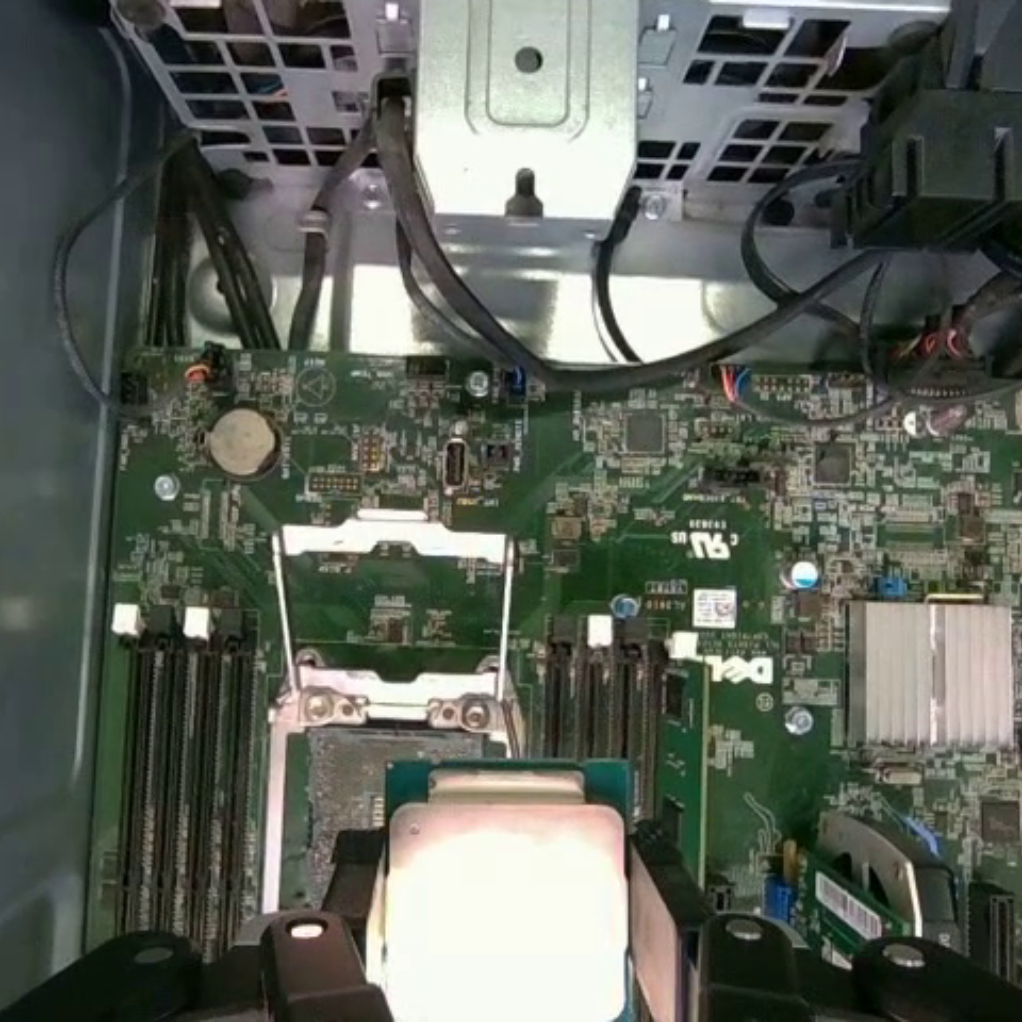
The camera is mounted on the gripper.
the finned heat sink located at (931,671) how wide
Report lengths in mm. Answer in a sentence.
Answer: Edge to edge, the finned heat sink located at (931,671) spans 47 millimeters.
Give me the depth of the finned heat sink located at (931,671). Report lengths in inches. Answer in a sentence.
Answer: The finned heat sink located at (931,671) has a depth from the camera of 9.6 inches.
